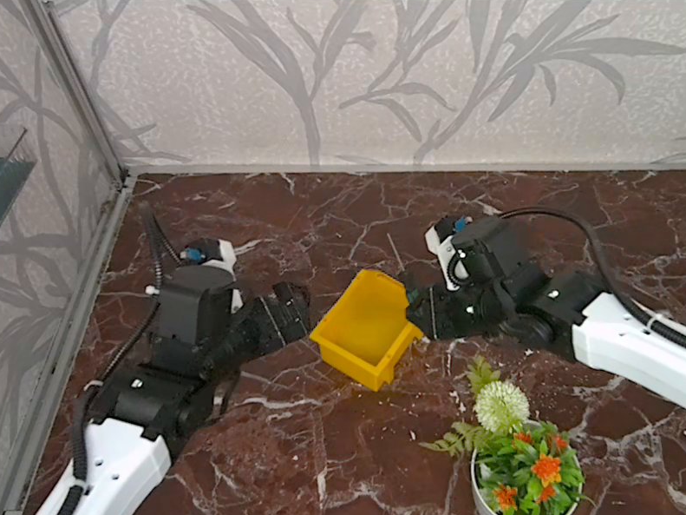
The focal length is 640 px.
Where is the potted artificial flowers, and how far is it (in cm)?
(528, 472), 68.5 cm
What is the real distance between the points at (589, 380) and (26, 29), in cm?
101.4
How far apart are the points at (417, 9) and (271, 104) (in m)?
0.322
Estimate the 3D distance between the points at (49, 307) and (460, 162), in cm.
77.6
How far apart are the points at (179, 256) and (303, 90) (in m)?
0.536
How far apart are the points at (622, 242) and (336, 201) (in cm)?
51.9
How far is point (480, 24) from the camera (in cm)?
105.0
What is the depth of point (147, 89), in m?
1.130
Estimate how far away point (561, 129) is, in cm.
121.9
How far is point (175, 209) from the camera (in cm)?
117.4
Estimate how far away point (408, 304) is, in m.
0.837
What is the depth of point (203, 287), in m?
0.582
